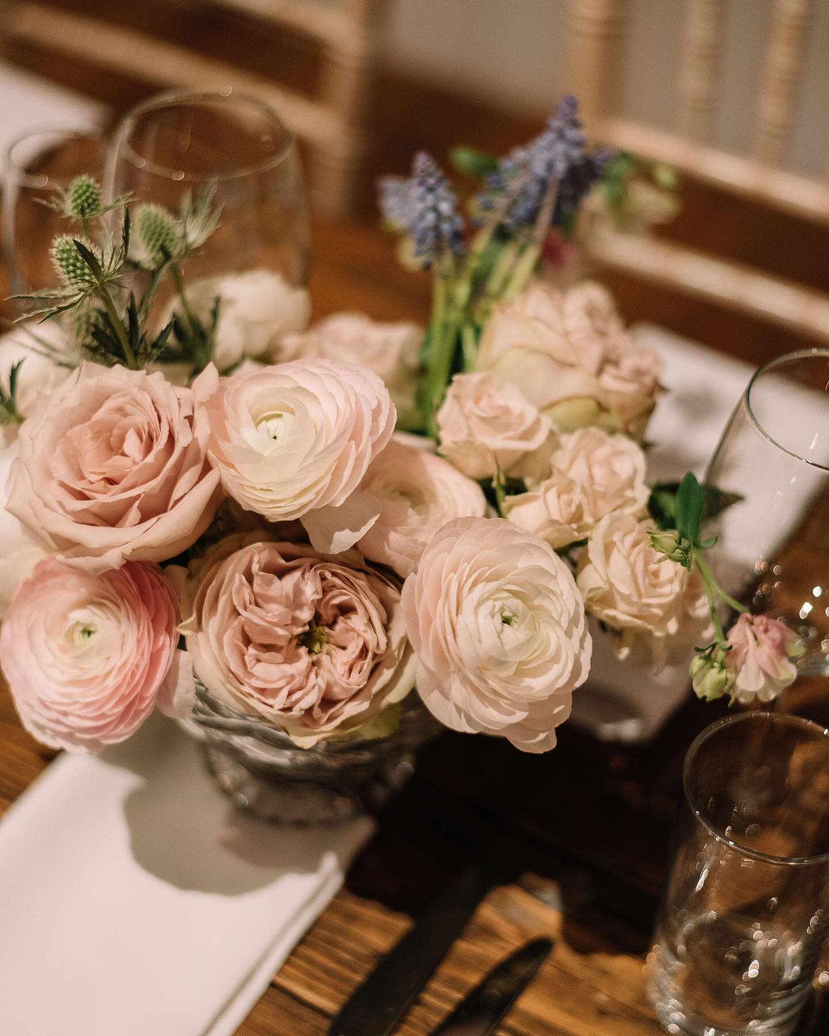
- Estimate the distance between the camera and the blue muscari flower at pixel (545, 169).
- 65.8 cm
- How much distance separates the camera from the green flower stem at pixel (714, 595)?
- 58.3 cm
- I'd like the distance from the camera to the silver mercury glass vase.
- 60.7 cm
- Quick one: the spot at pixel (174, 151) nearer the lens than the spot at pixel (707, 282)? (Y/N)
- Y
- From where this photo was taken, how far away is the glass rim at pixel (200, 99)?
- 69.4 cm
